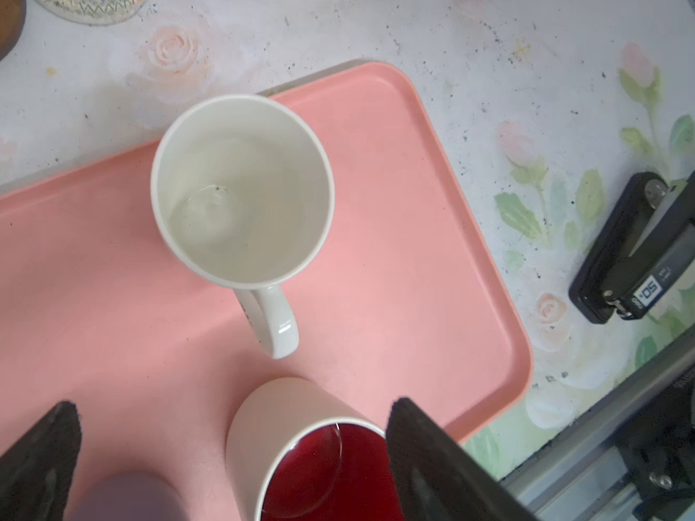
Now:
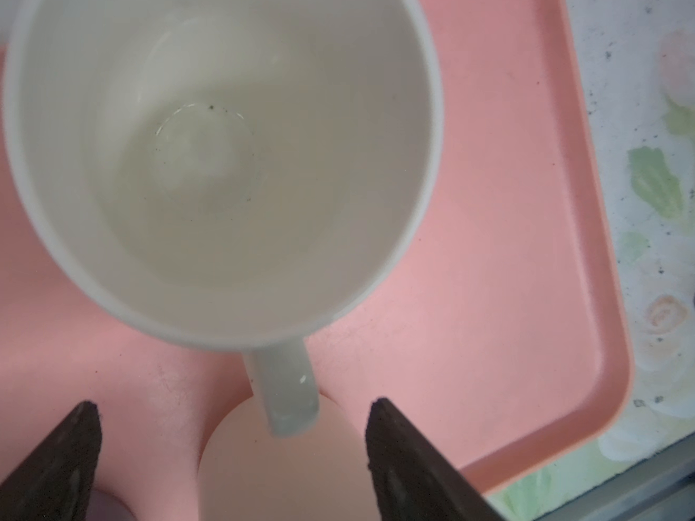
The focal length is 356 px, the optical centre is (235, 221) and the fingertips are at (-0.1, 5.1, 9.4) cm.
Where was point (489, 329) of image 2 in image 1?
[424, 327]
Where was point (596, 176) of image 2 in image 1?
[471, 213]
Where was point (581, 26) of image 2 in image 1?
[443, 122]
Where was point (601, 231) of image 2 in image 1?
[483, 249]
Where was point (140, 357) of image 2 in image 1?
[179, 363]
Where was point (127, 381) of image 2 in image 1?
[171, 382]
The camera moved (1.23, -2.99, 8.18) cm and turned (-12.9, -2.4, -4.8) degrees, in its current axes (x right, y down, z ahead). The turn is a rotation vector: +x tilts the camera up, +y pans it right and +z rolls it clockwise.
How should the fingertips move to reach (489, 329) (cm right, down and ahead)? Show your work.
Match in image 1: (424, 327)
Lens distortion: small
With the camera's turn undone = (424, 327) rotated by (12.9, 2.4, 4.8) degrees = (428, 261)
Parallax in y = 261 - 329 = -68 px
Pixels from centre = 261 - 221 = 40 px
Depth = (focal length · move down - pixels from centre · move ahead) / parallax = (356 · (-2.99) - 40 · 8.18) / (-68) = (-1064.44 - 327.2) / (-68) = -1391.64 / (-68) = 20.5 cm
Right of the camera ≈ 14.7 cm
Down from the camera ≈ 5.8 cm
From the fingertips = (right, down, depth) - fingertips = (14.7, 5.8, 20.5) - (-0.1, 5.1, 9.4) = (14.8, 0.7, 11.1) cm
Between the fingers? no
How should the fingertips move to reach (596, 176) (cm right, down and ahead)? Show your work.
Match in image 1: (471, 213)
Lens distortion: small
With the camera's turn undone = (471, 213) rotated by (12.9, 2.4, 4.8) degrees = (503, 152)
Parallax in x = 503 - 596 = -93 px
Pixels from centre = 503 - 235 = 268 px
Depth = (focal length · move right - pixels from centre · move ahead) / parallax = (356 · 1.23 - 268 · 8.18) / (-93) = (437.88 - 2192.24) / (-93) = -1754.36 / (-93) = 18.9 cm
Right of the camera ≈ 19.2 cm
Down from the camera ≈ -2.2 cm
From the fingertips = (right, down, depth) - fingertips = (19.2, -2.2, 18.9) - (-0.1, 5.1, 9.4) = (19.3, -7.3, 9.5) cm
Between the fingers? no
